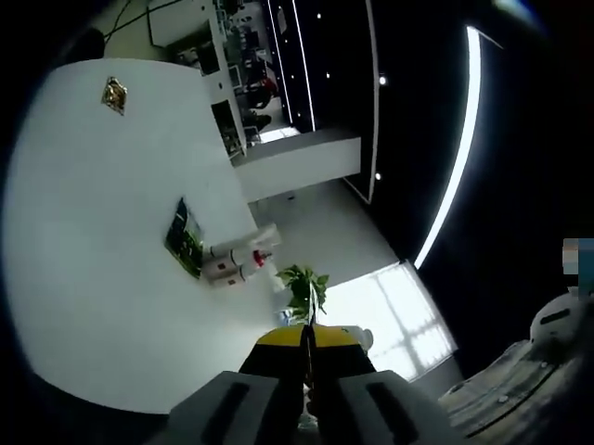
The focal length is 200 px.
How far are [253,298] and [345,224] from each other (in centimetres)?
285.9

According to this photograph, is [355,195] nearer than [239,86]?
No

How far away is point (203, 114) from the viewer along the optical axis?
2.099 ft

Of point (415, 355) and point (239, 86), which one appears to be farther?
point (239, 86)

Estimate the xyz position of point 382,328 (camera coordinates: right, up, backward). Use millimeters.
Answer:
(1021, -1254, -2259)

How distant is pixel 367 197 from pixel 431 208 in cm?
143.5

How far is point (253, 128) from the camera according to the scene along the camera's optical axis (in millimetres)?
2986

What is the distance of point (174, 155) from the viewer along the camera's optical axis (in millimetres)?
354

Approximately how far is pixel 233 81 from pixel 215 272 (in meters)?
3.233

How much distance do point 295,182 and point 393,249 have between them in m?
1.957

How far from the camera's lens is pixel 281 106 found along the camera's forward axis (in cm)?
515.8

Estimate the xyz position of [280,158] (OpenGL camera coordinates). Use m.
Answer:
(-0.370, 1.101, -2.692)

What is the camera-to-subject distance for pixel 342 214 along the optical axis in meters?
3.572

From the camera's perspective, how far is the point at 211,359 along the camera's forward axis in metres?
0.270

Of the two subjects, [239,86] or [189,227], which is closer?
[189,227]

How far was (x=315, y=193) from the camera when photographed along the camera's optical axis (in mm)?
3958

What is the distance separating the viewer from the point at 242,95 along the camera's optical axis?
8.401 ft
